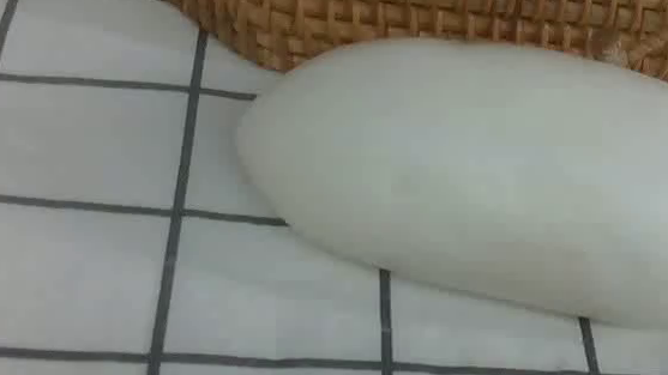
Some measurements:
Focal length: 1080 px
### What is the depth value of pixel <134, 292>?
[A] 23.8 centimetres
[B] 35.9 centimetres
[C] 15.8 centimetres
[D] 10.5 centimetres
[A]

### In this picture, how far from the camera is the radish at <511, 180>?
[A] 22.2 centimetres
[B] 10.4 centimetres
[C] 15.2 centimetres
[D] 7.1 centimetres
[A]

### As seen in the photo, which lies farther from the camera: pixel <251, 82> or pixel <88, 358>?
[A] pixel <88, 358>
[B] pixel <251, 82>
[B]

